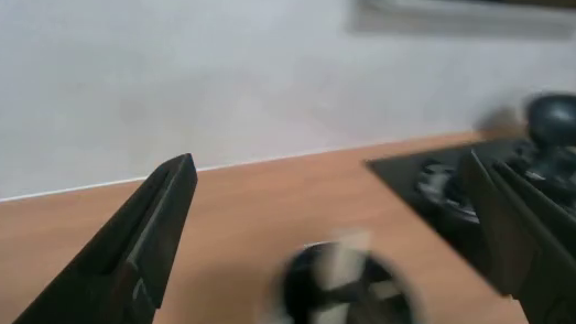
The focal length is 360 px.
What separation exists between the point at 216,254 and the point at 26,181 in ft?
1.216

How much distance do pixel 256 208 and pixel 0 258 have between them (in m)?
0.389

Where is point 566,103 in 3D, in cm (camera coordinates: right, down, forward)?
(79.6, -17.0, 98.8)

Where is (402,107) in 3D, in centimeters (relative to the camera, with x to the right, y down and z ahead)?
(31.6, -15.1, 98.8)

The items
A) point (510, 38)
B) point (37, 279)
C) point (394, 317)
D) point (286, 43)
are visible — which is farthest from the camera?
point (510, 38)

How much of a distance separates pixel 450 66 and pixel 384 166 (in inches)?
14.14

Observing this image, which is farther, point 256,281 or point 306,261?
point 256,281

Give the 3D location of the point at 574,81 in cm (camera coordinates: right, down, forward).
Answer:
(105.5, -30.0, 127.6)

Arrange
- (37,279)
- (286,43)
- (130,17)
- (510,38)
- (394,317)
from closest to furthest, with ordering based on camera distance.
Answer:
1. (394,317)
2. (37,279)
3. (130,17)
4. (286,43)
5. (510,38)

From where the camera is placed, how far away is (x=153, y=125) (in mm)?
691

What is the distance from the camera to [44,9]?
20.28 inches

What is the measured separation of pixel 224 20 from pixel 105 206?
1.253ft

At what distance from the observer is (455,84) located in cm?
104.0

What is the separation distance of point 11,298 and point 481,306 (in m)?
0.700

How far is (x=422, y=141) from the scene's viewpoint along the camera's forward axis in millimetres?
1069

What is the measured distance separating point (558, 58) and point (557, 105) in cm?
29.5

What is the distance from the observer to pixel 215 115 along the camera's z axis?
73.3cm

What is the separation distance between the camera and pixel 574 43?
1.150 metres

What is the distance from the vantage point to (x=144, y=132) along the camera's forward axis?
69.2 centimetres

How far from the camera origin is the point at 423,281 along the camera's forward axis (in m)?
0.602

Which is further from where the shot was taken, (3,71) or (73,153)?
(73,153)

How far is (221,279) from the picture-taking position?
1.754ft
